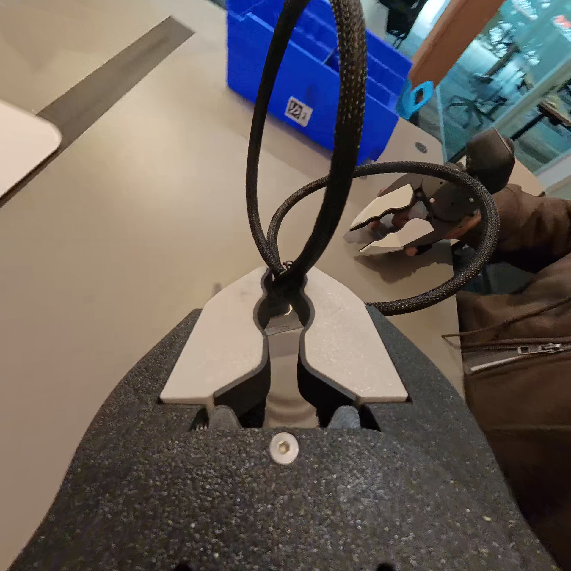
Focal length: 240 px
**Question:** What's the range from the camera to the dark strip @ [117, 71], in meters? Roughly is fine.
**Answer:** Around 0.34 meters

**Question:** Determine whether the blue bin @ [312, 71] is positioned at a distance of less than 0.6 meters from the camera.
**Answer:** Yep

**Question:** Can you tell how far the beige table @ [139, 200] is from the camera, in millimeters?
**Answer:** Around 275 millimeters

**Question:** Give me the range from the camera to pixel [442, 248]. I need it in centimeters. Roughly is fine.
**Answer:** Around 43 centimeters

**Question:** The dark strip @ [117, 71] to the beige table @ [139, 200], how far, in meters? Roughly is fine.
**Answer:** Around 0.22 meters

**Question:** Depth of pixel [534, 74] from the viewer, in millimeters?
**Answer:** Around 3085 millimeters

